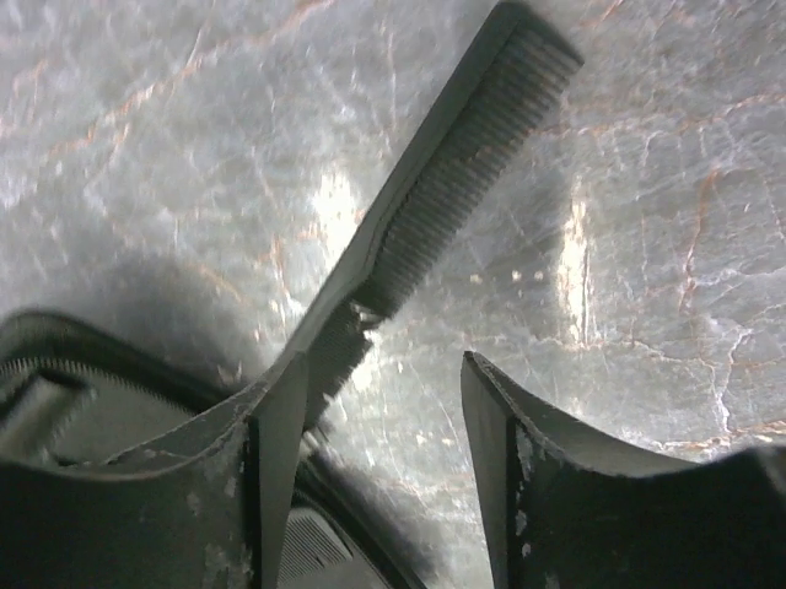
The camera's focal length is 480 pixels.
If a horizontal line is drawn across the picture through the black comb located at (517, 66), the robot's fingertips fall below it.
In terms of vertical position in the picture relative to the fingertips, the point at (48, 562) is further down.
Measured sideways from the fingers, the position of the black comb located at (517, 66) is 0.039m right.
